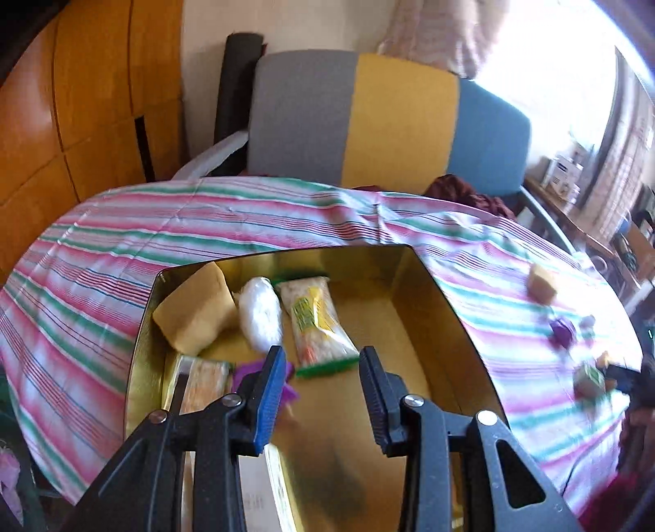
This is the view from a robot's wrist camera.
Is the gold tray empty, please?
No, it holds several items.
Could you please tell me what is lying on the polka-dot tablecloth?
The tablecloth is actually striped; a gold tray and several small objects are on it.
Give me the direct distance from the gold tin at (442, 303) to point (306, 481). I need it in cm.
19.6 centimetres
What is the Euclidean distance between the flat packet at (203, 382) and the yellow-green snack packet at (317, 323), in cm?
11.2 centimetres
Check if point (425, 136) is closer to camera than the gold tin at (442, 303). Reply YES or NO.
NO
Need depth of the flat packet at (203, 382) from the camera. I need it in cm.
17.8 centimetres
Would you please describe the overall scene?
A table with a striped cloth holds a gold tray containing several small items, and a few more small objects lie to its right. Black gripper jaws with blue parts reach in from the bottom edge. Behind the table are a chair with a grey, yellow and blue back, wood panelling and a bright curtained window.
